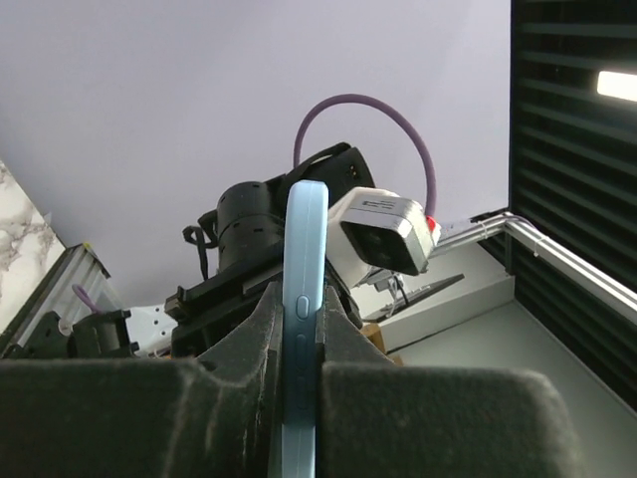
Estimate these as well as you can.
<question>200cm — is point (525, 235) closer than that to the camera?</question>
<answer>Yes.</answer>
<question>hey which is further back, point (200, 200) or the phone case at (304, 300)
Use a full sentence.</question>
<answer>Of point (200, 200) and the phone case at (304, 300), the one with the larger depth is point (200, 200).</answer>
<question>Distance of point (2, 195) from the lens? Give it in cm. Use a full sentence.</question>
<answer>Seen from the camera, point (2, 195) lies at a depth of 60.5cm.</answer>
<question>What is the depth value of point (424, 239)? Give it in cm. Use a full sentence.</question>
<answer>The camera sees point (424, 239) at a depth of 21.5cm.</answer>
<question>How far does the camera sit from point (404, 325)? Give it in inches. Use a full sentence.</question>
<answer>Looking through the camera, point (404, 325) is about 120.6in away.</answer>
